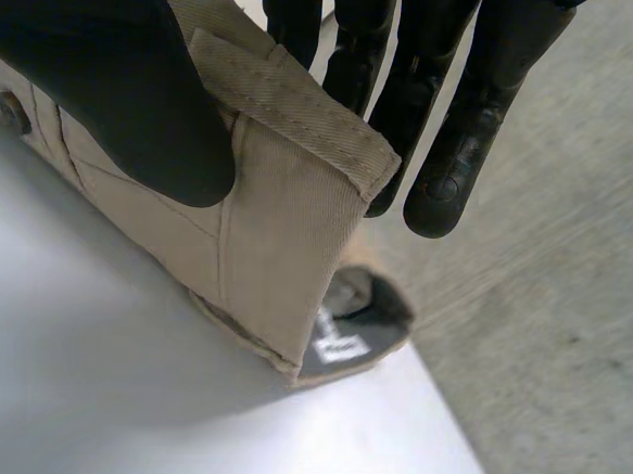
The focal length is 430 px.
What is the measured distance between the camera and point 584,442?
16.71 inches

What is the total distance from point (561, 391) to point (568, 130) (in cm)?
29.9

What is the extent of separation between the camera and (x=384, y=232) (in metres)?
0.605

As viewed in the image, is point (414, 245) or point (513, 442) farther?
point (414, 245)

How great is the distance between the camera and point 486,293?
0.511 metres

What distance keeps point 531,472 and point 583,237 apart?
25.1 centimetres

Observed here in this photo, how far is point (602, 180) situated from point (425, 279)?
0.226m

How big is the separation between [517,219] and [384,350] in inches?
11.02

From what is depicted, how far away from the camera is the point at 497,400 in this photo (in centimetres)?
47.3

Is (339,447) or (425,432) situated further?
(425,432)

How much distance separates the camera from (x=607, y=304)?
1.467 ft

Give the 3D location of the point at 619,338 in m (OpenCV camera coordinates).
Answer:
(0.300, 0.101, 0.434)

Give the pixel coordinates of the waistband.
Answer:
(293, 104)

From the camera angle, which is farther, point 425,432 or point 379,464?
point 425,432

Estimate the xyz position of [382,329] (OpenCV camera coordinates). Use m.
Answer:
(0.055, 0.076, 0.358)

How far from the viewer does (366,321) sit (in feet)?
1.177

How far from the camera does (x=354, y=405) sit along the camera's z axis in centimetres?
29.5

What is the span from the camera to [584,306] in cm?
45.7
